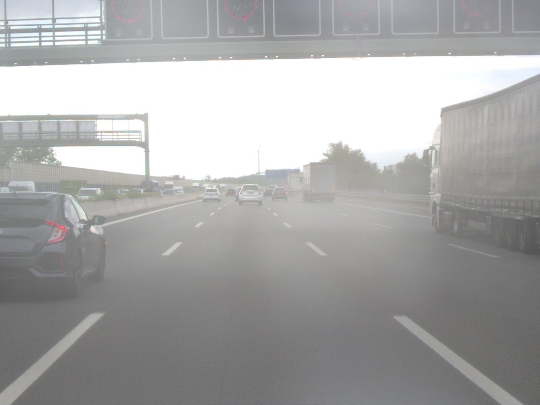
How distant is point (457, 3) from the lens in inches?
1422

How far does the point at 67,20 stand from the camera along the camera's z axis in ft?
119

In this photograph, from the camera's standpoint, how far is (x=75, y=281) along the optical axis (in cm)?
1319

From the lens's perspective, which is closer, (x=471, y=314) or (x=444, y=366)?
(x=444, y=366)

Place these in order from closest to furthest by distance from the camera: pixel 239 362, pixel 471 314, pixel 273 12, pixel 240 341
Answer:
pixel 239 362
pixel 240 341
pixel 471 314
pixel 273 12

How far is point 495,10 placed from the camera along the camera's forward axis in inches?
1422

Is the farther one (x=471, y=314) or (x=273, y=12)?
(x=273, y=12)

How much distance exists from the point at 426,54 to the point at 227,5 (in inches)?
265

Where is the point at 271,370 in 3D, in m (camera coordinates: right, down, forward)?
(0.01, 1.39, 9.68)

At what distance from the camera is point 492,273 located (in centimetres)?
2094

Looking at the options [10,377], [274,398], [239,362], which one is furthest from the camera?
[239,362]

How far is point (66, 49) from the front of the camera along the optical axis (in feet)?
118

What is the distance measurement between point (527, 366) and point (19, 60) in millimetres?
28375

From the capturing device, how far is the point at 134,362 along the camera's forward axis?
393 inches

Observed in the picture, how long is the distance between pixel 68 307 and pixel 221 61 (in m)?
24.5

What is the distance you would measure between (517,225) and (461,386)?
19818 mm

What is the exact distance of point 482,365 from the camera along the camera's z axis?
1005 centimetres

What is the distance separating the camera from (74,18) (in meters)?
36.3

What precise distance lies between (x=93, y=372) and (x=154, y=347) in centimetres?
153

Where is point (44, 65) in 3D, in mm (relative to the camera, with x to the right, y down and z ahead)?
(-7336, -4426, 37523)

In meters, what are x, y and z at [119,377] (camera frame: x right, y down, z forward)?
(-1.19, 1.38, 9.15)

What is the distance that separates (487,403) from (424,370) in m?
1.52

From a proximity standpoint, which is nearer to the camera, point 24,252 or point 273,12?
point 24,252
